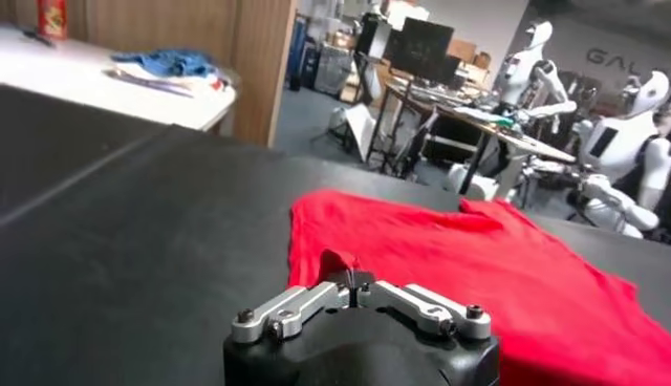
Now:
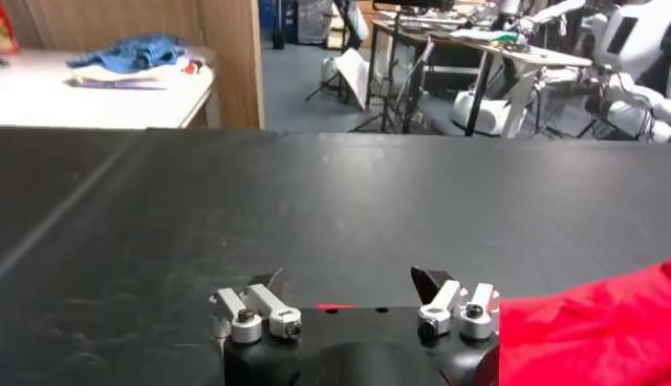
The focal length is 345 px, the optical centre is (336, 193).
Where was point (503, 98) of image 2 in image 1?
[494, 177]
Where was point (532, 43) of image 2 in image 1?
[526, 133]
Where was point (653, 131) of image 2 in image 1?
[625, 233]
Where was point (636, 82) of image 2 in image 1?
[612, 185]
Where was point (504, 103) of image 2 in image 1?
[494, 181]
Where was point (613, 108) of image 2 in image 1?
[590, 204]
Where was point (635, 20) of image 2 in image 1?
[616, 132]
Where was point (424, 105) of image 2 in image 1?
[420, 169]
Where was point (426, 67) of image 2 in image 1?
[428, 135]
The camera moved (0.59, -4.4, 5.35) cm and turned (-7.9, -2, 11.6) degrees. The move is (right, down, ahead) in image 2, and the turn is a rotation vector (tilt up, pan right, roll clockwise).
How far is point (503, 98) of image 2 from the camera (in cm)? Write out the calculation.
Match in image 1: (494, 177)
Lens distortion: small
With the camera's turn undone = (494, 177) rotated by (7.9, 2, -11.6) degrees = (501, 94)
Parallax in y = 94 - 98 = -4 px, too small to triangulate
Depth ≈ 281.1 cm
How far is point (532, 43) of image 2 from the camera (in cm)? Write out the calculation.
Match in image 1: (526, 133)
Lens distortion: small
With the camera's turn undone = (526, 133) rotated by (7.9, 2, -11.6) degrees = (528, 40)
Parallax in x = 528 - 532 = -4 px, too small to triangulate
Depth ≈ 241.8 cm
